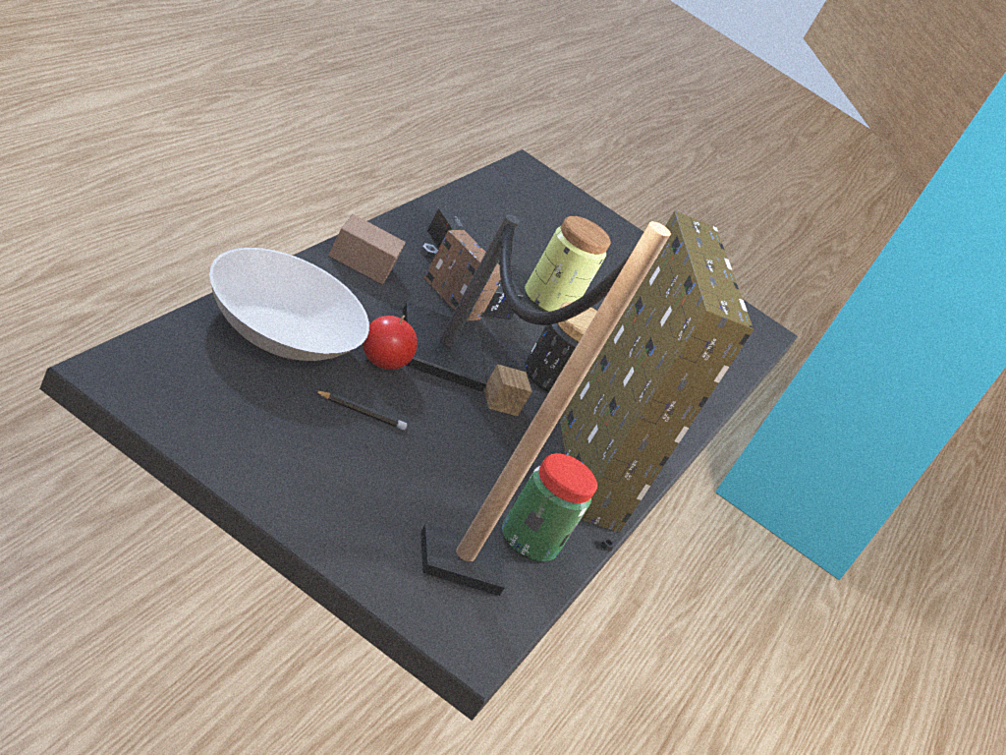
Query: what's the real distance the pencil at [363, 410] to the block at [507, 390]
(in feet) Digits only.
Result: 0.6
